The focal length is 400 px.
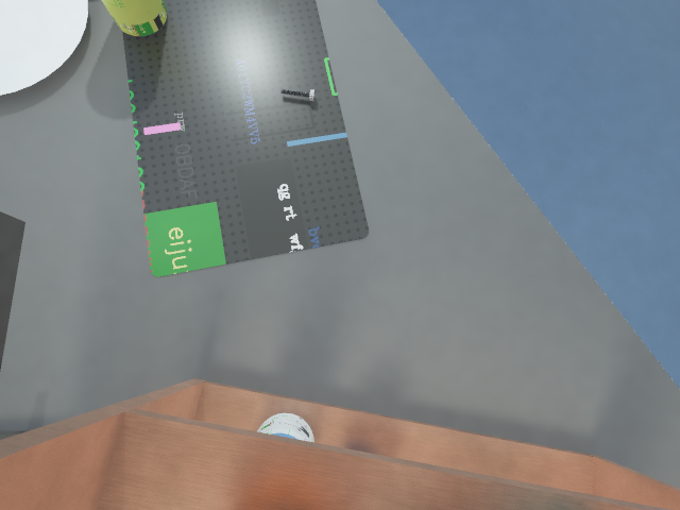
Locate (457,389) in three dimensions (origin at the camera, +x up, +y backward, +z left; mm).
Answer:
(-151, -446, -132)

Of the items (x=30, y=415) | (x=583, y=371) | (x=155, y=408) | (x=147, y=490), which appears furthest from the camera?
(x=583, y=371)

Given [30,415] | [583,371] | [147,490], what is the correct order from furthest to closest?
[583,371], [30,415], [147,490]

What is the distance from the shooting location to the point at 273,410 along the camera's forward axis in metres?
0.41

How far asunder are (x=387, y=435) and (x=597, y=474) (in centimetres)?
22.6

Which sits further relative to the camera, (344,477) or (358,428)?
(358,428)

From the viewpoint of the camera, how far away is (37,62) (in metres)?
0.48

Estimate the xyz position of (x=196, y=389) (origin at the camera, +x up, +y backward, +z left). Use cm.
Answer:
(-13.3, -39.1, 14.2)

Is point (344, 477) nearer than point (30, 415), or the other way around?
point (344, 477)

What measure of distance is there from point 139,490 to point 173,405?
0.10 m

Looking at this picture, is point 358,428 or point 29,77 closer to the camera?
point 358,428

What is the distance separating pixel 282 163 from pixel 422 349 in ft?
0.91

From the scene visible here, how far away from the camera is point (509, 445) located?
0.42 m

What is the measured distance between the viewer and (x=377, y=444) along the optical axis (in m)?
0.41

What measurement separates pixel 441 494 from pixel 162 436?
0.571 ft

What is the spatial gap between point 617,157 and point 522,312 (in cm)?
118.5

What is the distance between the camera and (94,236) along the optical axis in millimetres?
454

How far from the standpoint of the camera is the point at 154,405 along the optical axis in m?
0.29

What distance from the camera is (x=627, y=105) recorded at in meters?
1.38

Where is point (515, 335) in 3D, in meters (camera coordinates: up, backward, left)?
(-0.094, -0.464, -0.206)

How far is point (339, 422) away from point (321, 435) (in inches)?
0.89

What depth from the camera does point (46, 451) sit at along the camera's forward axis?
0.558 feet

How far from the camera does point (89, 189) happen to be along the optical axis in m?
0.47
